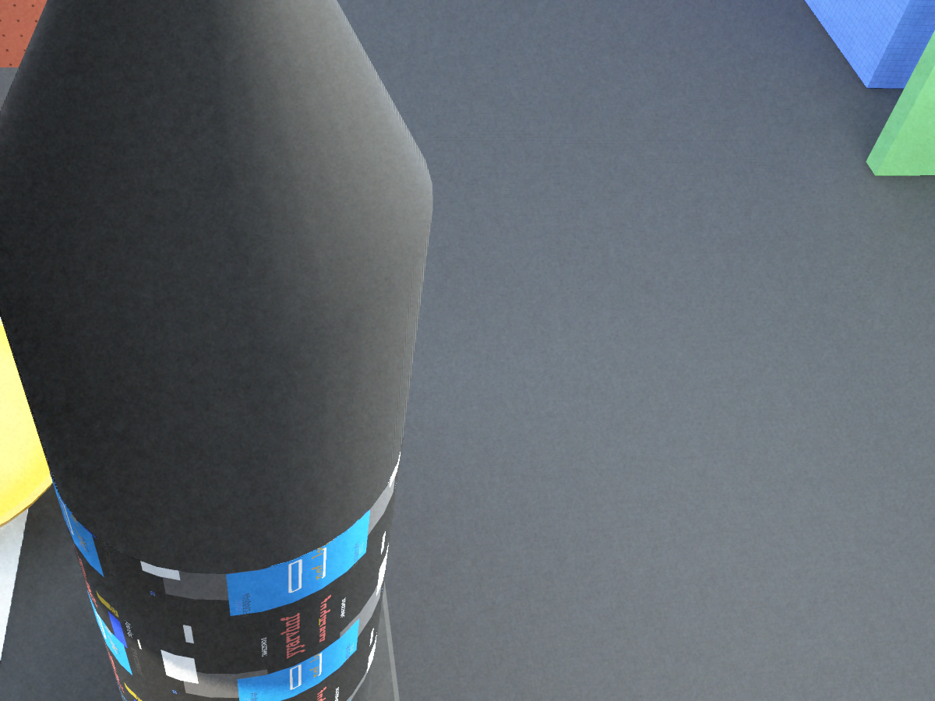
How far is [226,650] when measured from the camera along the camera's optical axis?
0.258m

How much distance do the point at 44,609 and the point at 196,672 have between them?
0.141 m

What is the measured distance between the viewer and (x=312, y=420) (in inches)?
7.78

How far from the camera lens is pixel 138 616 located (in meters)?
0.252

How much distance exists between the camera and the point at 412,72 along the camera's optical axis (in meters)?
1.822

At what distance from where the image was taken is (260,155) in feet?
0.535

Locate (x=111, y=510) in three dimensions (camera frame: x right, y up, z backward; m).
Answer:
(-0.076, -0.034, -0.216)

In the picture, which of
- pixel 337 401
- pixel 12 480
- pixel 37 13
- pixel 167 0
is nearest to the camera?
pixel 167 0

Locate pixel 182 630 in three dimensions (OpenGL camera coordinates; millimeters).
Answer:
(-70, -69, -250)

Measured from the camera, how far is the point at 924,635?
1.189 m

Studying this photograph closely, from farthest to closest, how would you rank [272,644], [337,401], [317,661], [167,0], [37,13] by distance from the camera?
[37,13] → [317,661] → [272,644] → [337,401] → [167,0]

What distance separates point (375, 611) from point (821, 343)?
1309mm

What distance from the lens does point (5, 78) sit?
1.922 ft

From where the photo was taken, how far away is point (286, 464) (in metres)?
0.204

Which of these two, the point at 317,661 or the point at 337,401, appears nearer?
the point at 337,401

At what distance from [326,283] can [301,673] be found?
0.148 meters

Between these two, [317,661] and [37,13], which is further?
[37,13]

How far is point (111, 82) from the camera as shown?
6.16 inches

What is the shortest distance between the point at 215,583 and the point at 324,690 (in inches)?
3.39

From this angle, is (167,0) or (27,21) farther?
(27,21)

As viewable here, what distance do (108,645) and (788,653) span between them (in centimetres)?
101.3

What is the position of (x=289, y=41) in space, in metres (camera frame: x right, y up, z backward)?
(-0.028, 0.049, -0.161)

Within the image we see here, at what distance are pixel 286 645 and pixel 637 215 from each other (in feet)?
4.717
